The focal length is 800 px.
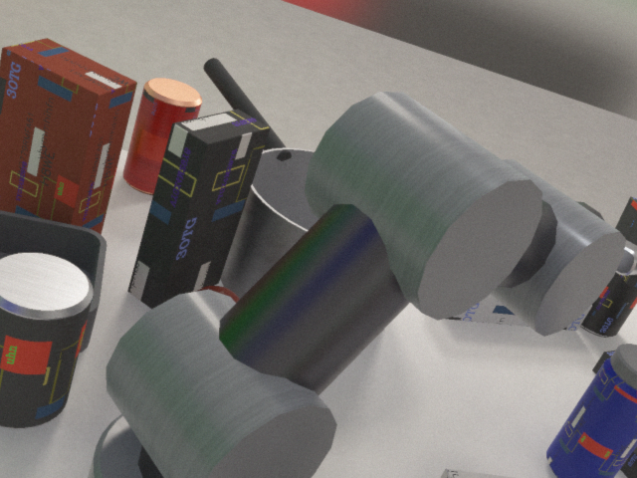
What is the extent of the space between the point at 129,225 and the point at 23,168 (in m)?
0.144

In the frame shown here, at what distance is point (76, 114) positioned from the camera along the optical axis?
27.71 inches

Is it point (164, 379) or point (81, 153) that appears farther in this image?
point (81, 153)

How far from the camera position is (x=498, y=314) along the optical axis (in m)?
0.936

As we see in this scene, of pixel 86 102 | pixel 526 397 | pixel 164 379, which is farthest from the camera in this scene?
pixel 526 397

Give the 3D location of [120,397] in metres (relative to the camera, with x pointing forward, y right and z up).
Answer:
(0.524, -0.129, -0.104)

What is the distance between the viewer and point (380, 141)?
510 millimetres

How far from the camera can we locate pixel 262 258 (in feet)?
2.520

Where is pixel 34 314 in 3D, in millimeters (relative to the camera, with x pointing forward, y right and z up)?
(527, -187, -49)

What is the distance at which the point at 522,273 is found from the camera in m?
0.624

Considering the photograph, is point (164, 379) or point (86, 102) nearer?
point (164, 379)

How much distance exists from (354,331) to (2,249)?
39.6cm

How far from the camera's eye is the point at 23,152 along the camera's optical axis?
0.740 meters

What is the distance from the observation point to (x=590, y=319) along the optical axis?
99.5cm

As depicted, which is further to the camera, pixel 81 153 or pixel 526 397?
pixel 526 397

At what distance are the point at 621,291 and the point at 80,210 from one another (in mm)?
631

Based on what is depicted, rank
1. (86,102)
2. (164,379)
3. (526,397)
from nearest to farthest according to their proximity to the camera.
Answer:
(164,379) < (86,102) < (526,397)

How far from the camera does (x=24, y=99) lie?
0.718m

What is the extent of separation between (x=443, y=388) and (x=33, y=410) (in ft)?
1.311

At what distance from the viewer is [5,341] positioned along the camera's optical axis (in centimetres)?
53.5

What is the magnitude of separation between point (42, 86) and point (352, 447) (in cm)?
41.5

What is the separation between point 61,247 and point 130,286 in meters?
0.074

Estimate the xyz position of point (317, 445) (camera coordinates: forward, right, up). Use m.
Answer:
(0.521, -0.001, -0.134)
